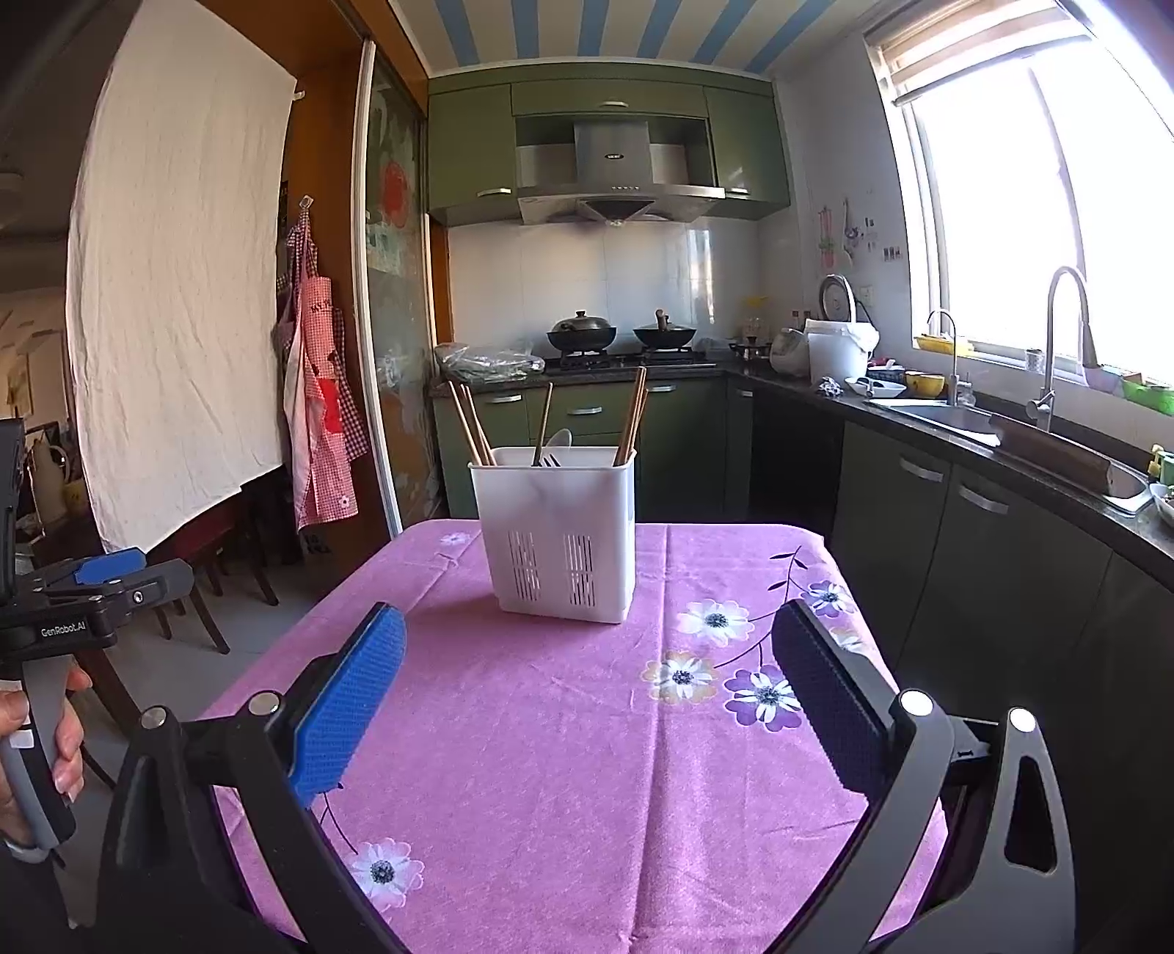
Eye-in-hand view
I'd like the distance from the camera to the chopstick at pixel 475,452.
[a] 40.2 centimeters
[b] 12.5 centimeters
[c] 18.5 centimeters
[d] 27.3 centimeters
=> a
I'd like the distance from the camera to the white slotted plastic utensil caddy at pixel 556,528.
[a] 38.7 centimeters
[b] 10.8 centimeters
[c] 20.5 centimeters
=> a
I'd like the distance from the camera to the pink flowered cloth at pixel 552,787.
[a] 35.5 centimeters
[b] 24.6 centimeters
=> b
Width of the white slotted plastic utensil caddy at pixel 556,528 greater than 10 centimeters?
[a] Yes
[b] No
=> a
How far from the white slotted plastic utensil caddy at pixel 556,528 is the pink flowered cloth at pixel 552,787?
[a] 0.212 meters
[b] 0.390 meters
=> a
